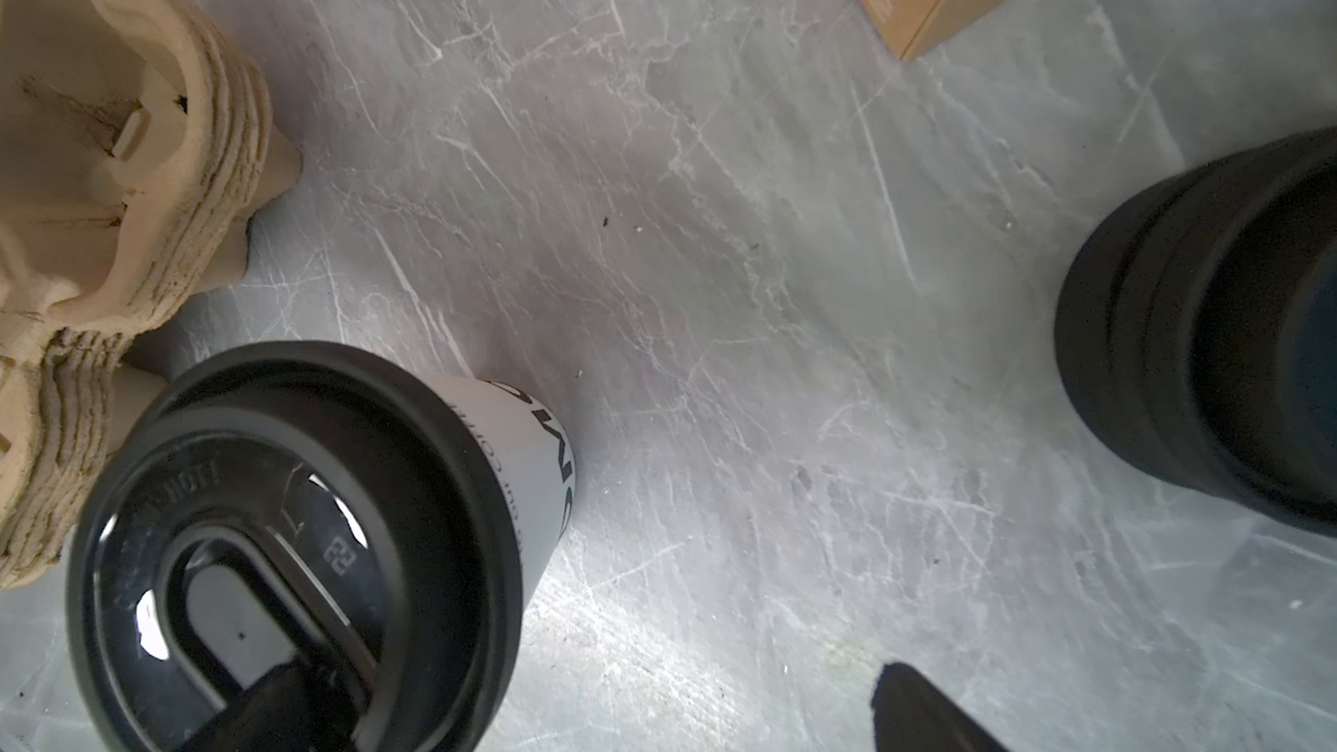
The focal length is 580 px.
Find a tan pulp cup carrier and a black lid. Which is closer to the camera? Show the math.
Tan pulp cup carrier: pixel (101, 153), depth ≈ 22.0 cm
Black lid: pixel (294, 522), depth ≈ 9.5 cm
Comparison: 9.5 < 22.0
Answer: black lid
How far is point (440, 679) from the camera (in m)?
0.092
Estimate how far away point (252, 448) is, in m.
0.097
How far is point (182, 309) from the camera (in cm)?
24.5
